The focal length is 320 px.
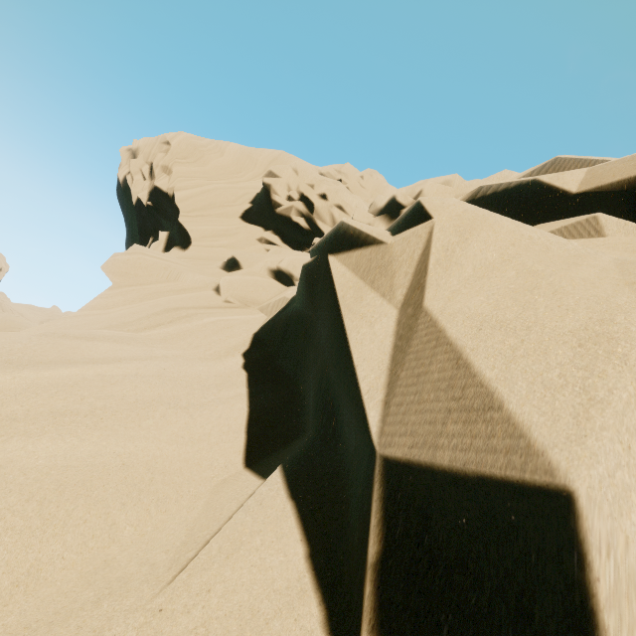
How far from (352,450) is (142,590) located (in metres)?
1.06

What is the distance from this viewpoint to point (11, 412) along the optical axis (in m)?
2.03

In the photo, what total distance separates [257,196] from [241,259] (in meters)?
8.26

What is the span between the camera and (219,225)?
12.7m

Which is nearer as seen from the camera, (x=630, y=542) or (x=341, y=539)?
(x=630, y=542)

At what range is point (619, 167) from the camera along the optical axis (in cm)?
342

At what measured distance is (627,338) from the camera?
94cm

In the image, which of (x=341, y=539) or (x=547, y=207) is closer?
(x=341, y=539)

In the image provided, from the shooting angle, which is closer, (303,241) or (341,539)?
(341,539)

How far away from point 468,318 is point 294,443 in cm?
169

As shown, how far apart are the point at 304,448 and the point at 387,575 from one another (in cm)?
108

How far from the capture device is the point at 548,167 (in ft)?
16.0

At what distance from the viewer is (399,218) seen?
3.04m

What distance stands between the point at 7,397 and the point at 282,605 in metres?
2.26

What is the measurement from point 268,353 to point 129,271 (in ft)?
15.4

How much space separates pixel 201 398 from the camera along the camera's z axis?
9.30 feet

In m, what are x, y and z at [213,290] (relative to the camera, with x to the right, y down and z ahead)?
(-2.10, -0.55, 6.38)

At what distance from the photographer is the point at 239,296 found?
560cm

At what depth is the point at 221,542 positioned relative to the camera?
1.42 meters

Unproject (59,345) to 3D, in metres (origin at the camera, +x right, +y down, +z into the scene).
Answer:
(-2.46, 0.26, 3.02)

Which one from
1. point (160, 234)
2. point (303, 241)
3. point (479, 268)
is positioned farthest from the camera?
point (160, 234)

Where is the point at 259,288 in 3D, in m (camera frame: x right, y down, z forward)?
(-1.14, -0.57, 6.21)

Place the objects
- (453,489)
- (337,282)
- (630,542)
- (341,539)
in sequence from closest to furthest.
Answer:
(630,542) → (453,489) → (341,539) → (337,282)
